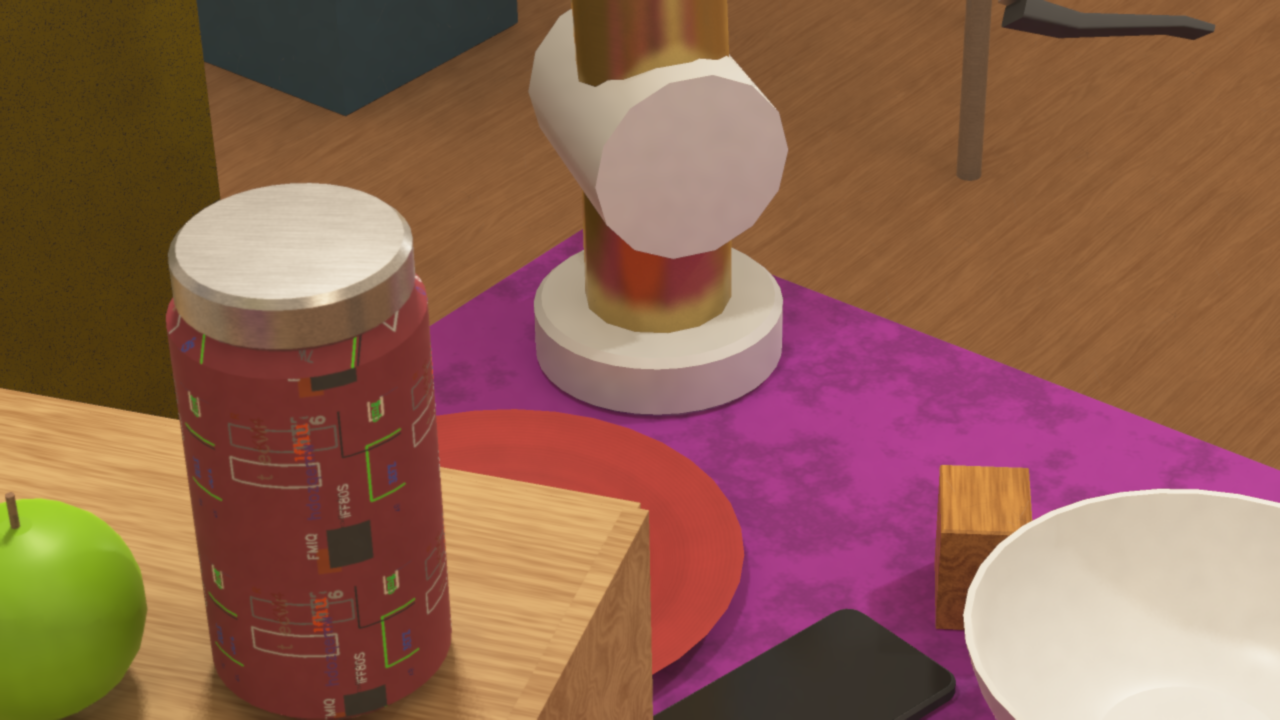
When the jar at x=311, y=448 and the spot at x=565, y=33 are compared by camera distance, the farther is the spot at x=565, y=33.
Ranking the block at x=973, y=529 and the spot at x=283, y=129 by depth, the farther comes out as the spot at x=283, y=129.
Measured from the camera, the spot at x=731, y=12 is 3.27 m away.
